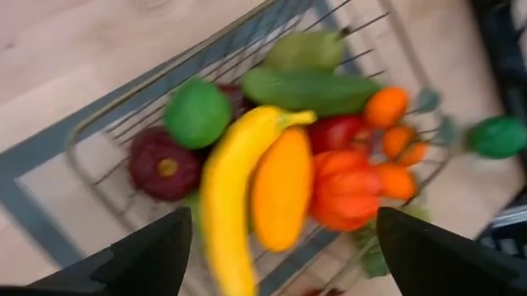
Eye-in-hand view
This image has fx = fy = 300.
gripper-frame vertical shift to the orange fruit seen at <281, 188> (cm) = down: 4.3
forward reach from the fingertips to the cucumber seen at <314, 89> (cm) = 17.7
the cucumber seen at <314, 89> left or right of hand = right
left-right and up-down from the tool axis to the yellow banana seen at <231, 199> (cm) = left: 3.0 and down: 4.7
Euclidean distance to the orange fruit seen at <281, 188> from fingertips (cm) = 13.4
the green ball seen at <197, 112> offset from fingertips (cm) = left: 5.1, up: 2.2 and forward: 10.8
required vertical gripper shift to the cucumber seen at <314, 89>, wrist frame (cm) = up: 3.1
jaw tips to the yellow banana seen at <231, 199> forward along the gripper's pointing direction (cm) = 11.6
